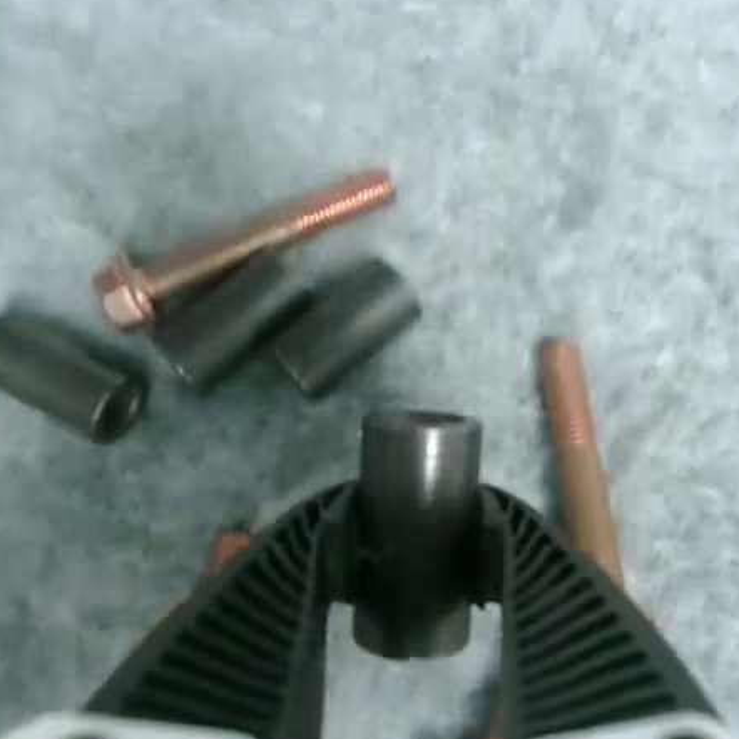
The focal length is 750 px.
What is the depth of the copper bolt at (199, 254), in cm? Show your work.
Real size ~ 7.2 cm
Endpoints: (102, 303), (376, 167)
Size in pixels = sqrt((376 - 102)**2 + (303 - 167)**2) = 306 px
Depth = focal length * real size / size in pixels = 750 * 7.2 / 306 = 17.6 cm
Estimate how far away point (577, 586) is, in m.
0.100
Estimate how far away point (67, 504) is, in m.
0.167
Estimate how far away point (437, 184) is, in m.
0.196
